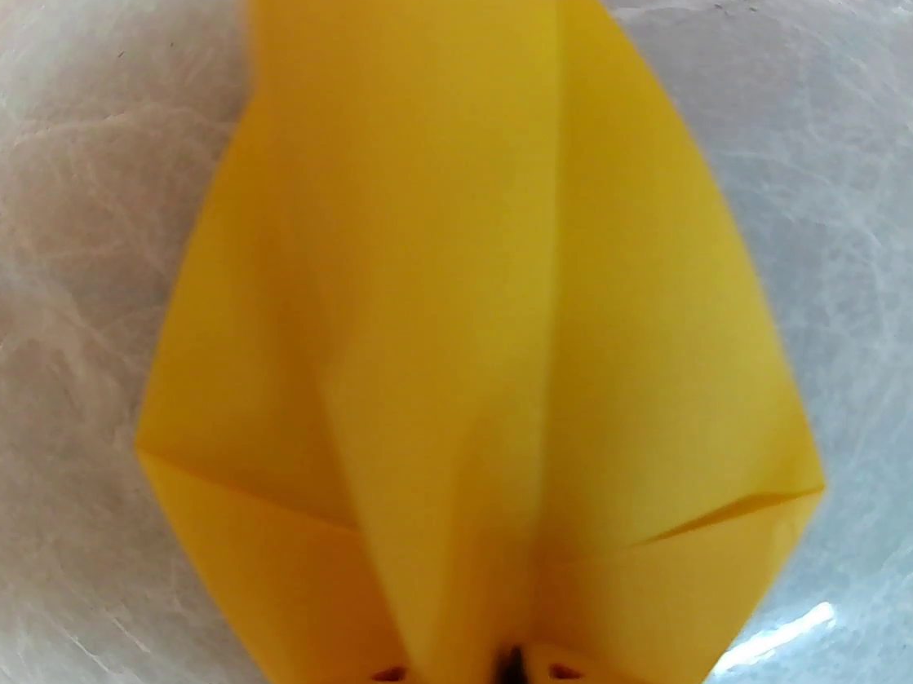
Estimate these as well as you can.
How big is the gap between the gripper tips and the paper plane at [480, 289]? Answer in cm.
About 6.2 centimeters.
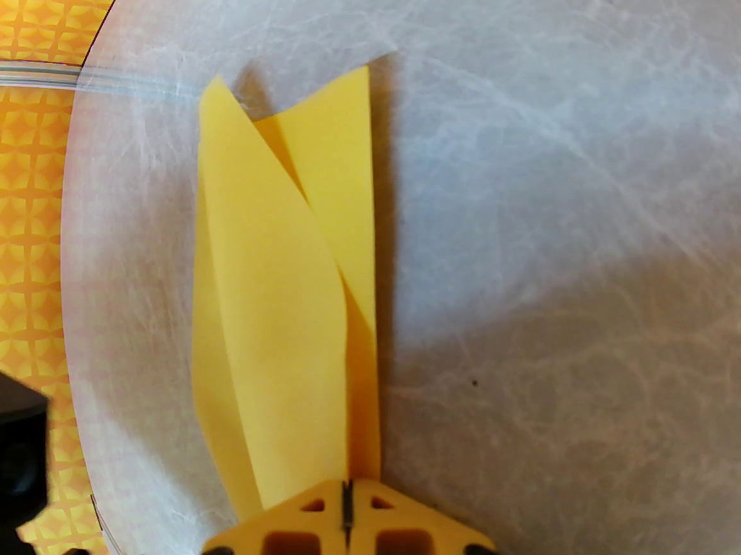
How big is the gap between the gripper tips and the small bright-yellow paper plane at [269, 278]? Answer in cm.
About 5.5 centimeters.
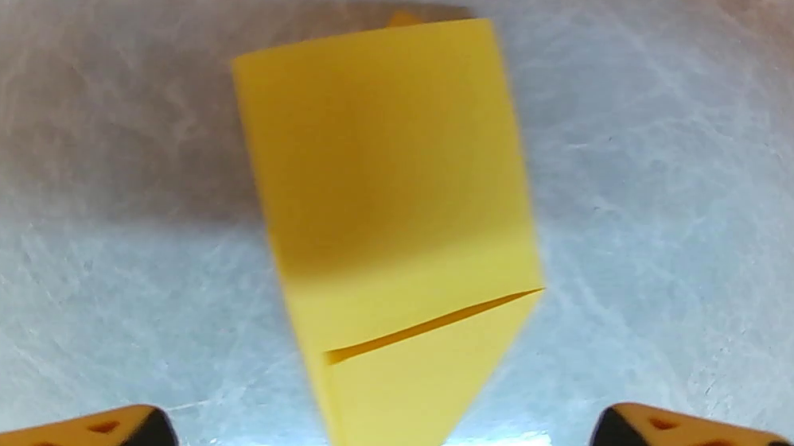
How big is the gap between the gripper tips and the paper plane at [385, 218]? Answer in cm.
About 9.7 centimeters.
